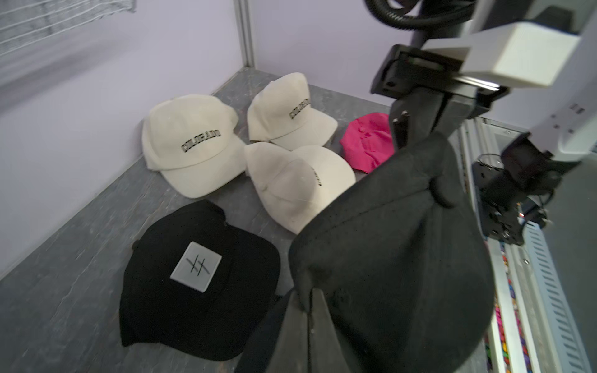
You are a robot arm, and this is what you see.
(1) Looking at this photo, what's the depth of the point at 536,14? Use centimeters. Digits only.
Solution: 8.0
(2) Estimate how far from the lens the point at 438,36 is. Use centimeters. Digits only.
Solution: 16.9
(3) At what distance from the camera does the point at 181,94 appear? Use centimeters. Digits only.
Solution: 55.8
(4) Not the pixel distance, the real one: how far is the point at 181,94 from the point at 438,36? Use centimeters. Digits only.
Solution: 59.0
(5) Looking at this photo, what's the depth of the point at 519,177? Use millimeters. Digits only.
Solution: 367
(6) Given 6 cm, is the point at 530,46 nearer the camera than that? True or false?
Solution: false
